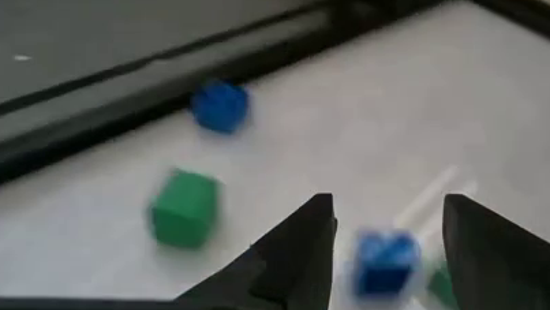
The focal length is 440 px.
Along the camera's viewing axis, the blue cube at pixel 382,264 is 22.4 cm out.
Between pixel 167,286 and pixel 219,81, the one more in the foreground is pixel 167,286.
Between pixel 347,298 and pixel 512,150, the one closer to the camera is pixel 347,298.
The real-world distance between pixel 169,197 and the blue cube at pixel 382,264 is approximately 11.8 cm.
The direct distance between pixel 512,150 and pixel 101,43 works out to 193.0 cm.
